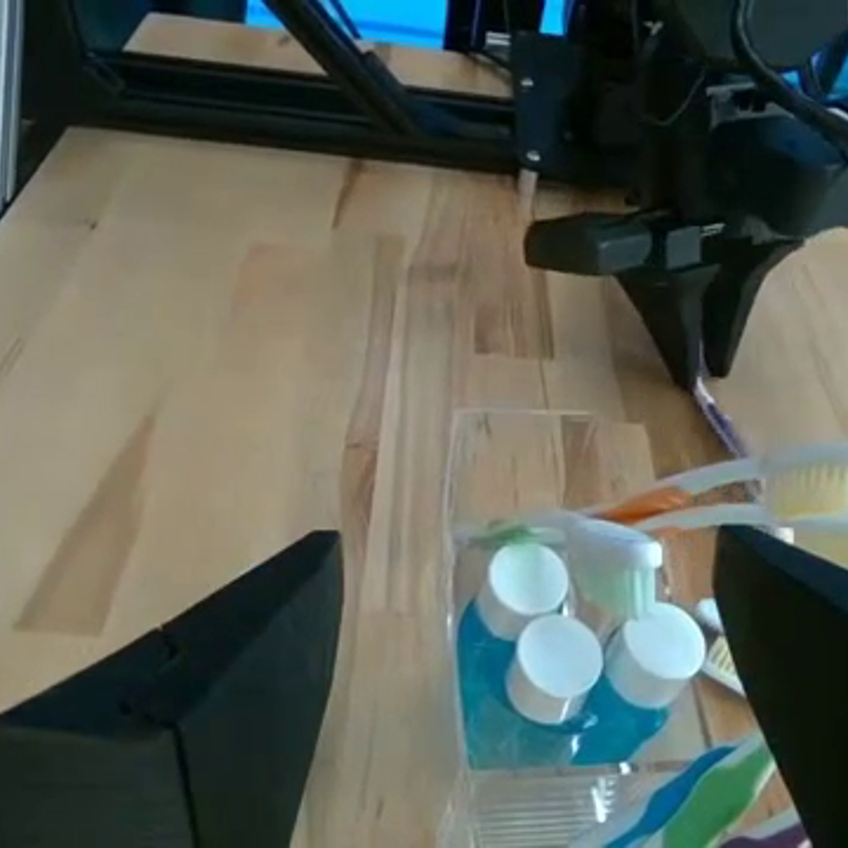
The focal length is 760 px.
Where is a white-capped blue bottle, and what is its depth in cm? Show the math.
Pixel: (656, 648)
Opposite edges: (586, 765), (682, 611)
Size in the image = sqrt((682 - 586)**2 + (765 - 611)**2) = 181 px
Real size ~ 5.1 cm
Distance from the camera = focal length * real size / size in the image = 760 * 5.1 / 181 = 21.4 cm
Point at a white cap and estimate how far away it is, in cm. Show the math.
Pixel: (557, 663)
Opposite edges: (539, 722), (571, 617)
Size in the image = sqrt((571 - 539)**2 + (722 - 617)**2) = 110 px
Real size ~ 2.9 cm
Distance from the camera = focal length * real size / size in the image = 760 * 2.9 / 110 = 20.0 cm
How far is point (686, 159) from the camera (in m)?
0.338
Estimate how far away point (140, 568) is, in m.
0.300
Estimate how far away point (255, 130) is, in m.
0.499
